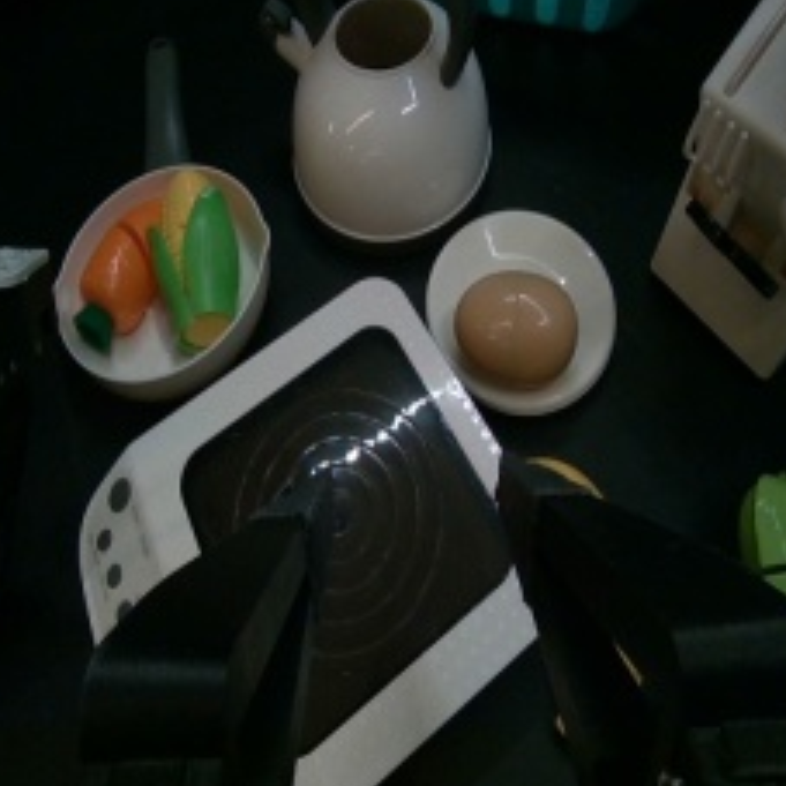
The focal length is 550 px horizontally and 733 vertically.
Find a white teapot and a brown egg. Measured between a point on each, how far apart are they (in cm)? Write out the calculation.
White teapot: pixel (389, 119), depth: about 25.9 cm
Brown egg: pixel (517, 320), depth: about 23.3 cm
Difference in the image plane: about 9.3 cm
Depth difference = 25.9 - 23.3 = 2.6 cm
Straight-line distance = sqrt(difference in the image plane^2 + depth difference^2) = sqrt(9.3^2 + 2.6^2) = 9.7 cm
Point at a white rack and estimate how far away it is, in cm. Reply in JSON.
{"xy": [760, 154], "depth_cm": 18.7}
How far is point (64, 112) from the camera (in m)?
0.35
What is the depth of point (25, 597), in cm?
24.1
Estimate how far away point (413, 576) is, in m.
0.21
